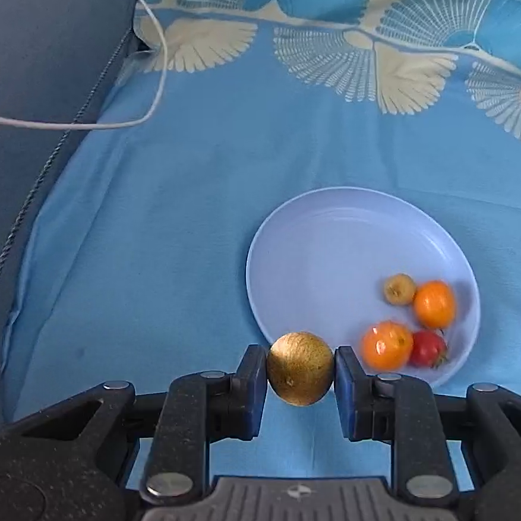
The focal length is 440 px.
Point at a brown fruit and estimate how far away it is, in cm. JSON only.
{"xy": [300, 365], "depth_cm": 13.1}
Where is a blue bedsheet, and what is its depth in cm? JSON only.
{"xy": [131, 284], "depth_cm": 32.7}
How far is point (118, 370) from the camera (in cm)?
28.6
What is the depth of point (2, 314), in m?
0.275
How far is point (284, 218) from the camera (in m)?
0.366
